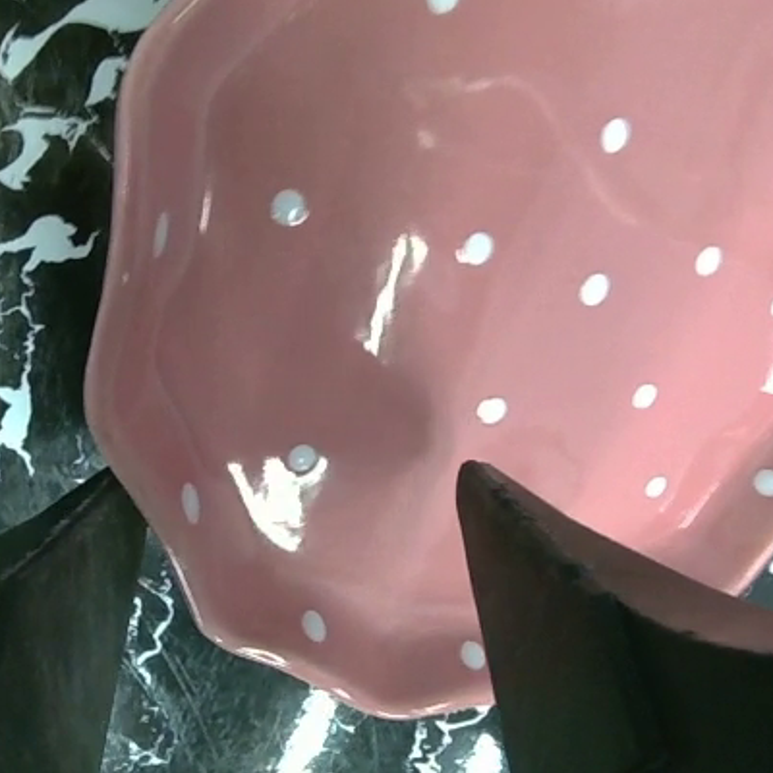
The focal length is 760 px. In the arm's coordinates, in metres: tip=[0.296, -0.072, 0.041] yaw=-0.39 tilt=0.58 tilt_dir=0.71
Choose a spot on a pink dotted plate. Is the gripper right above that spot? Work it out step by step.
Pink dotted plate: pixel (509, 263)
Where the gripper would land: (308, 483)
Offset right in the picture: about 0.040 m
Offset up in the picture: about 0.041 m
Picture right, in the arm's axes = (cos(yaw), sin(yaw)) = (cos(-0.39), sin(-0.39)) = (0.925, -0.380)
Picture up, in the arm's axes = (-sin(yaw), cos(yaw)) = (0.380, 0.925)
Move = offset right * picture right + offset up * picture up = 0.040 * (0.925, -0.380) + 0.041 * (0.380, 0.925) = (0.053, 0.023) m
New position = tip + move = (0.296, -0.072) + (0.053, 0.023) = (0.349, -0.049) m
Length of the move = sqrt(0.053^2 + 0.023^2) = 0.058 m
Lined up (within 0.02 m)? 0.058 >= 0.02, so no
